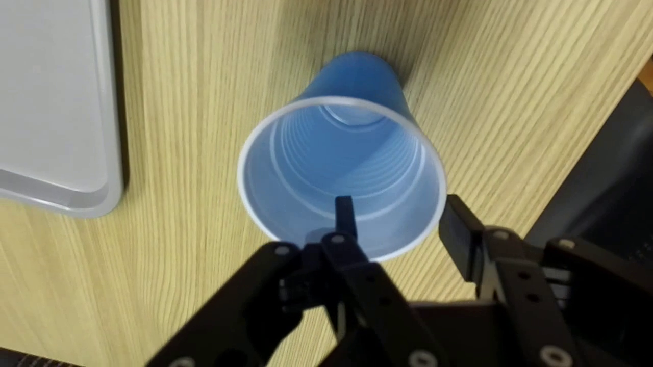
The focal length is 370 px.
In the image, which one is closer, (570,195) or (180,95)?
(180,95)

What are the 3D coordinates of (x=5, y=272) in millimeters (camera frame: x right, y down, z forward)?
(-392, 113, 450)

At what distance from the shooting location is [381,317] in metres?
0.080

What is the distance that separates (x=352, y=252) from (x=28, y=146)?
348mm

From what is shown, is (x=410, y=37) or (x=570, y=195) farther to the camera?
(x=570, y=195)

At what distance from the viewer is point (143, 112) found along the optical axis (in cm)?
29.4

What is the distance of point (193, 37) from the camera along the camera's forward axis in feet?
0.835

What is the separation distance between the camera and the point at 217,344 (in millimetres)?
81

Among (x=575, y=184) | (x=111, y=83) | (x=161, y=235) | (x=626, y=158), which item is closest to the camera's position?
(x=111, y=83)

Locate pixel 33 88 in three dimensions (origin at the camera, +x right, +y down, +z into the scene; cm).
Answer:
(-23.2, -7.1, 29.2)

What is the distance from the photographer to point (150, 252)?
1.283ft

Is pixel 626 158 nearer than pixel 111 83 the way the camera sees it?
No

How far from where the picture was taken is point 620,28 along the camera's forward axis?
0.217 metres

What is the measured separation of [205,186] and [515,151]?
253 millimetres

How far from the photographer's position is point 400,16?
0.230 metres

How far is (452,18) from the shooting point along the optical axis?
226mm

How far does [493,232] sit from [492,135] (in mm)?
162

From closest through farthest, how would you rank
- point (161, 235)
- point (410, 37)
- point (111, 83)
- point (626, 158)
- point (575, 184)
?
1. point (410, 37)
2. point (111, 83)
3. point (161, 235)
4. point (626, 158)
5. point (575, 184)

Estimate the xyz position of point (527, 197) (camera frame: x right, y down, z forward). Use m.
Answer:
(0.154, 0.014, 0.291)

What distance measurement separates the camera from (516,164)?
0.276 m

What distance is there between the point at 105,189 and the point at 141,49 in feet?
0.475

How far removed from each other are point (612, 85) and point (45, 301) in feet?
2.067

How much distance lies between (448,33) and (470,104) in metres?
0.051
